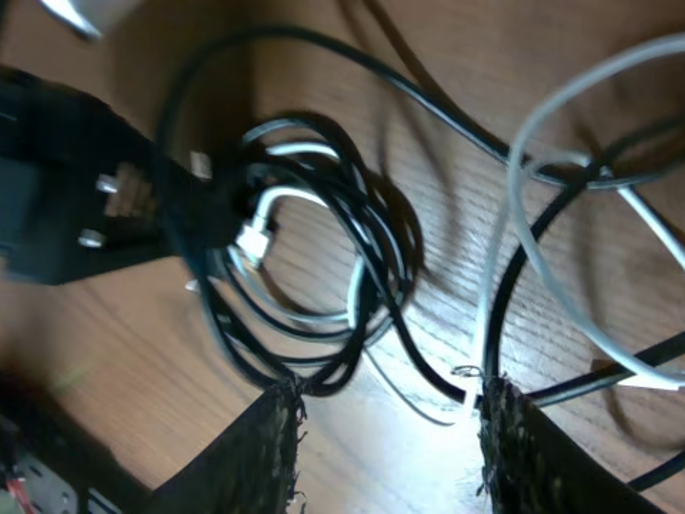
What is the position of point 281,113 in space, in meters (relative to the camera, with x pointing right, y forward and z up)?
(-0.026, 0.208, 0.064)

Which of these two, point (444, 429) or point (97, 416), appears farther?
point (97, 416)

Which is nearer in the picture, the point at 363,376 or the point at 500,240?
the point at 500,240

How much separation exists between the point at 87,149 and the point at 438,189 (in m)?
0.123

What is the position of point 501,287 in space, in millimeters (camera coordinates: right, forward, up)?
(63, 178, -12)

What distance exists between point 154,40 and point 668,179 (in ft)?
0.759

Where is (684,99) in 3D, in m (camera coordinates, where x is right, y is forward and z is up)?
(0.106, 0.134, 0.049)

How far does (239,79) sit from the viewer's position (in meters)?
0.214

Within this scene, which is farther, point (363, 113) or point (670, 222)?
point (363, 113)

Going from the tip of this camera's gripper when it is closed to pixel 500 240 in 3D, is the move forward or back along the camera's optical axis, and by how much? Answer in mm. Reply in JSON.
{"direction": "forward", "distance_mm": 79}

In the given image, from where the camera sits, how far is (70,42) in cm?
26.2

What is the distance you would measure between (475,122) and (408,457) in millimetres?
158

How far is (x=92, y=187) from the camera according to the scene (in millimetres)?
163

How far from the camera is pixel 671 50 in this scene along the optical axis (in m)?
0.133

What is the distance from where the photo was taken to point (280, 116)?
208 millimetres

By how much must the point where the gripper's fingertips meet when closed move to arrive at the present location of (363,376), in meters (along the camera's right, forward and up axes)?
(0.003, 0.128, -0.023)

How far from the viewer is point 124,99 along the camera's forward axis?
0.253 m

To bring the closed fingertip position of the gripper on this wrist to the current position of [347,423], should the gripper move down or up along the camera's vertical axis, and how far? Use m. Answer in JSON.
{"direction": "down", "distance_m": 0.050}

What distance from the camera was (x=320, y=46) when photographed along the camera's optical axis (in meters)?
0.190

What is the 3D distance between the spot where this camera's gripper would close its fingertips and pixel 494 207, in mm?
106

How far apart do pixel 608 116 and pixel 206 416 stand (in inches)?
10.56

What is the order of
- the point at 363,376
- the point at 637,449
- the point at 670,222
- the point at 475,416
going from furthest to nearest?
1. the point at 363,376
2. the point at 475,416
3. the point at 637,449
4. the point at 670,222

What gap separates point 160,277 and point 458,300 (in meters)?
0.176

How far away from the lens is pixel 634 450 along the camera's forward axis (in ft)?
0.553

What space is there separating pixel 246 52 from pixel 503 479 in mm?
197

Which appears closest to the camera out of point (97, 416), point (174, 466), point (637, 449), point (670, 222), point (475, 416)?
point (670, 222)

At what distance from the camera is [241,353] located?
0.244m
